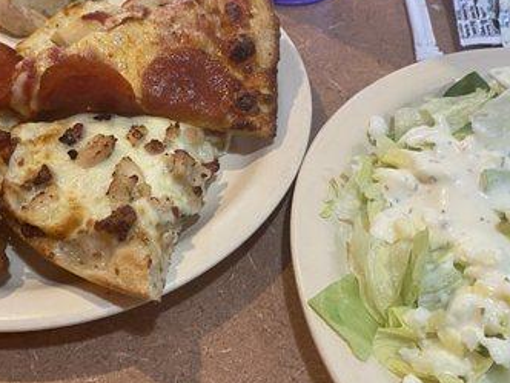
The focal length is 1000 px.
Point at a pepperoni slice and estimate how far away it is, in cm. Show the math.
Location: (85, 88)
Opposite edges: (40, 82), (132, 94)
Size in pixels = √((132 - 40)² + (94 - 82)²) = 93 px
True size ≈ 4.2 cm
Depth = focal length × true size / size in pixels = 1000 × 4.2 / 93 = 45.2 cm
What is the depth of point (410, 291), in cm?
40.0
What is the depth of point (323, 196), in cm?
43.1
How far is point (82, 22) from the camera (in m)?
0.490
